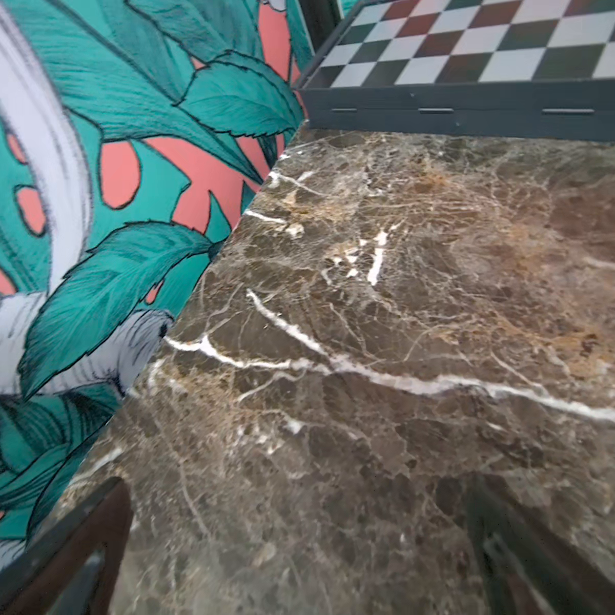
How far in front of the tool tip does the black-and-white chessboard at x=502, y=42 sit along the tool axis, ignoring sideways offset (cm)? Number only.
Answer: 20.1
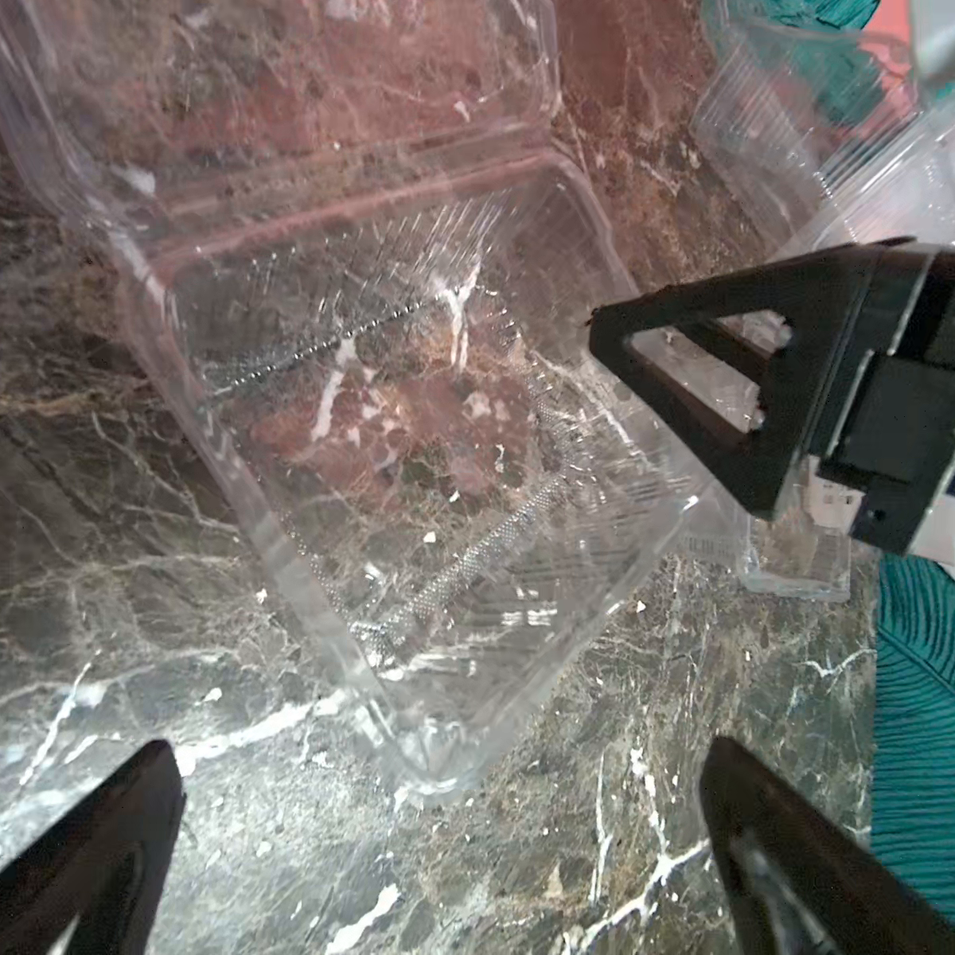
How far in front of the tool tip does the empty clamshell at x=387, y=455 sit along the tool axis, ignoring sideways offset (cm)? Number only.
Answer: 12.5
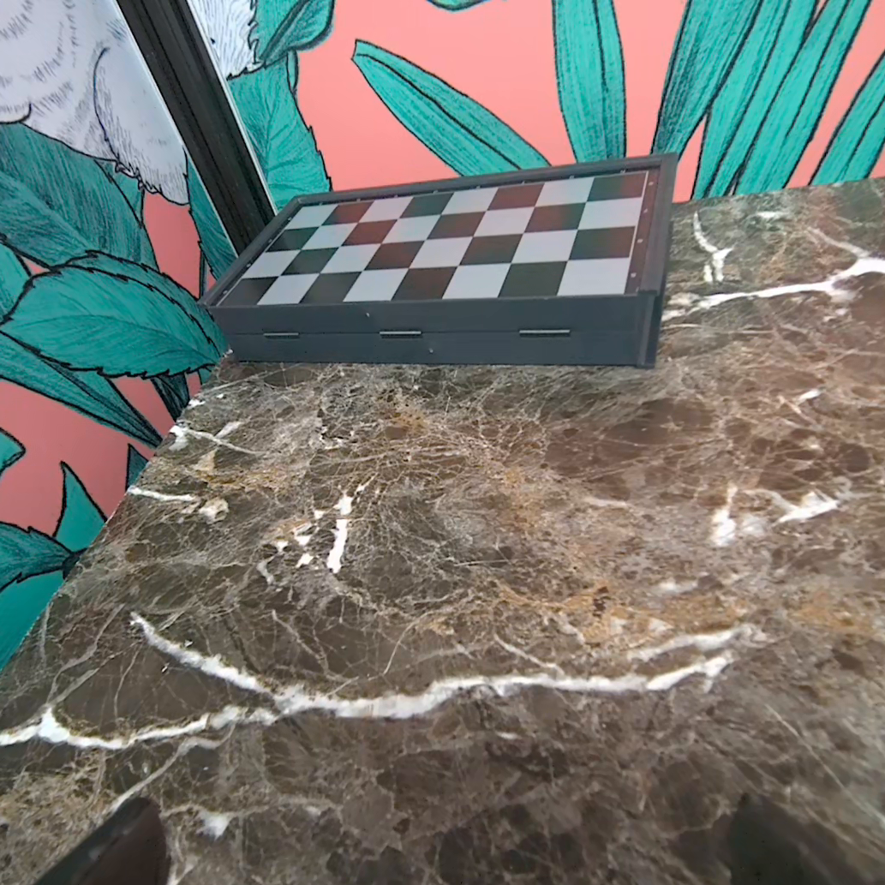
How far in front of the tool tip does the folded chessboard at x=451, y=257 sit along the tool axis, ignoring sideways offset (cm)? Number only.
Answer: 25.7
